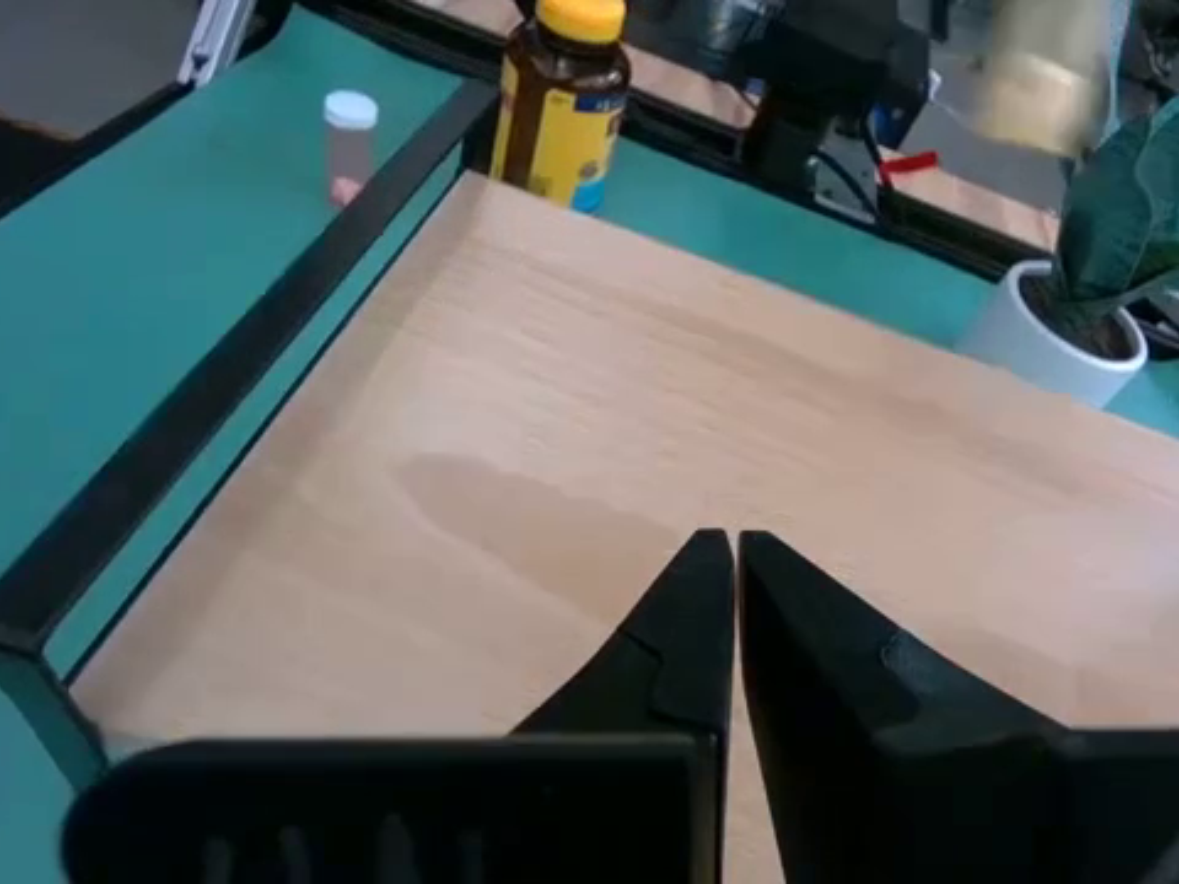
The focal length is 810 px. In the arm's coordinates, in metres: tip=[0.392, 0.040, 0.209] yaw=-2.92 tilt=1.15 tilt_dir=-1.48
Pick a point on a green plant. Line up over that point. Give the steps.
Green plant: at (1121, 234)
Where the gripper would land: (632, 763)
Offset right in the picture ≈ 0.260 m
Offset up in the picture ≈ 0.315 m
Picture right, in the arm's axes = (cos(yaw), sin(yaw)) = (cos(-2.92), sin(-2.92)) = (-0.976, -0.220)
Picture up, in the arm's axes = (-sin(yaw), cos(yaw)) = (0.220, -0.976)
Move = offset right × picture right + offset up × picture up = 0.260 × (-0.976, -0.220) + 0.315 × (0.220, -0.976) = (-0.184, -0.365) m
Target = tip + move = (0.392, 0.040) + (-0.184, -0.365) = (0.208, -0.325) m
Distance to move = √((-0.184)² + (-0.365)²) = 0.409 m
Lined up already (within 0.02 m)? 0.409 ≥ 0.02, so no
